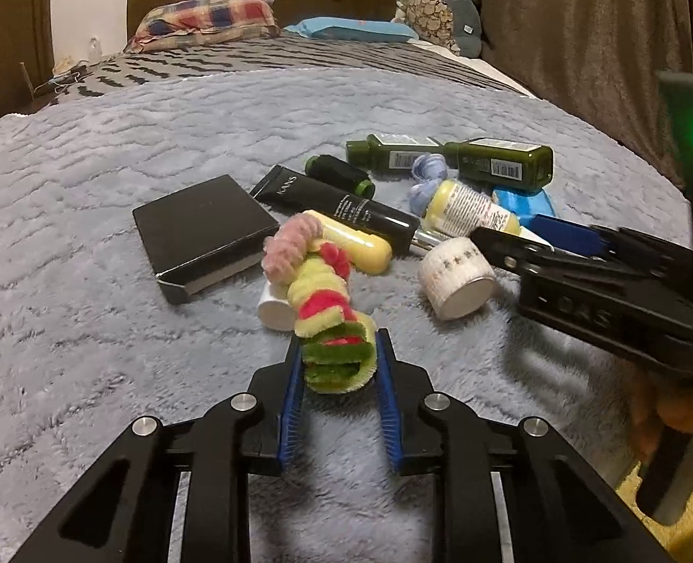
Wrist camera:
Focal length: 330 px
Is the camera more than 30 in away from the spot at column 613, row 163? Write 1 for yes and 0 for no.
0

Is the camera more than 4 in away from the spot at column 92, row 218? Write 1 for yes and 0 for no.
1

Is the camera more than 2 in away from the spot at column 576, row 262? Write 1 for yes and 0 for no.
1

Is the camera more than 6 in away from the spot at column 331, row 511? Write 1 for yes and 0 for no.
0

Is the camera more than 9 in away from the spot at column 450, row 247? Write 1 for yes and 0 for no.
0

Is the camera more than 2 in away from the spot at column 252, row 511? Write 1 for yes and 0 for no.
1

